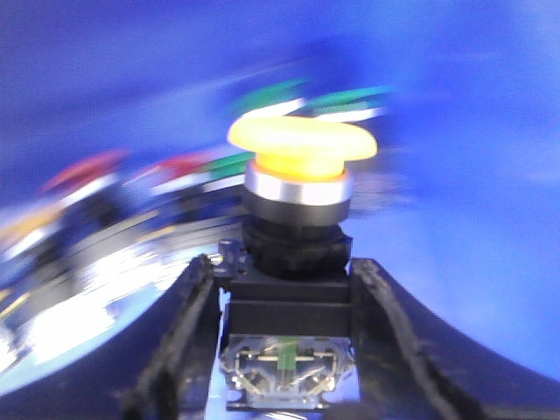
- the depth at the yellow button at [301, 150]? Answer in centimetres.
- 11.0 cm
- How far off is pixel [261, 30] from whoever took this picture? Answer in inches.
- 9.8 in
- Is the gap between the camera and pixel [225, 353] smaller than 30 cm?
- yes
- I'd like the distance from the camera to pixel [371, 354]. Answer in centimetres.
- 9.3 cm
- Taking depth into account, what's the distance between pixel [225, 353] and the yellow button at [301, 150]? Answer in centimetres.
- 5.6 cm
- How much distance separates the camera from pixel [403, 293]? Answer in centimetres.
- 9.3 cm
